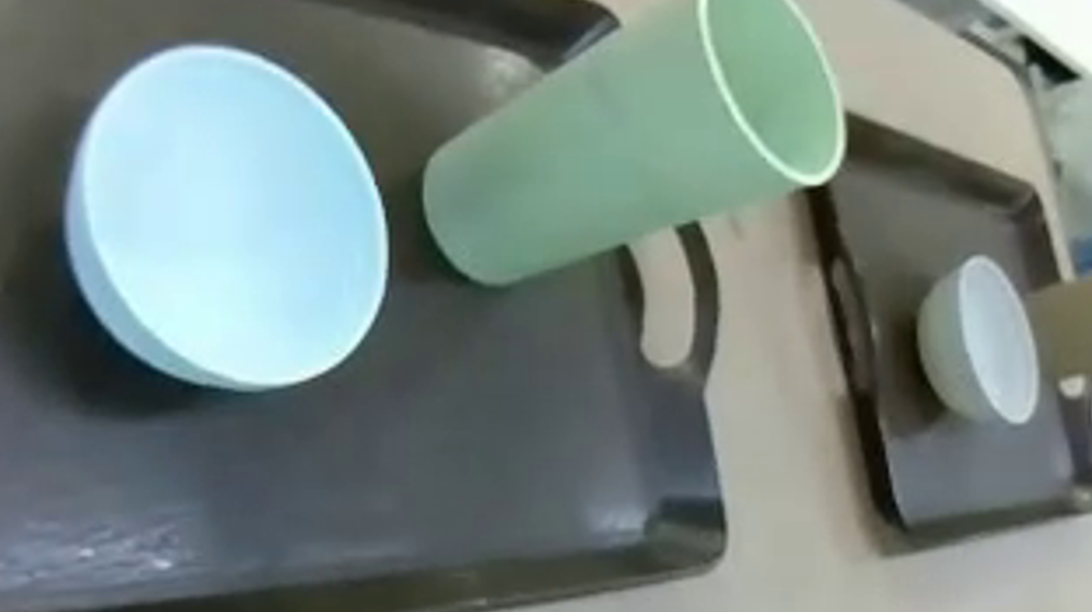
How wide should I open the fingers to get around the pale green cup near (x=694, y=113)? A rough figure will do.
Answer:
76 millimetres.
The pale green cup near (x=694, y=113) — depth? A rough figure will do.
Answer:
442 millimetres.
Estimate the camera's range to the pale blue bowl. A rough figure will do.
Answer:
425 millimetres.
